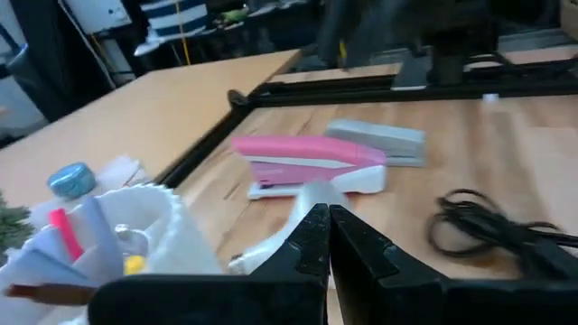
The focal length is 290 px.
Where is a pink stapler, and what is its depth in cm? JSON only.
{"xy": [293, 161], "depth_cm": 32.0}
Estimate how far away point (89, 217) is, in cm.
21.4
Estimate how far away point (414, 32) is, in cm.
18.8
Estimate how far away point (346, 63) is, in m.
0.18
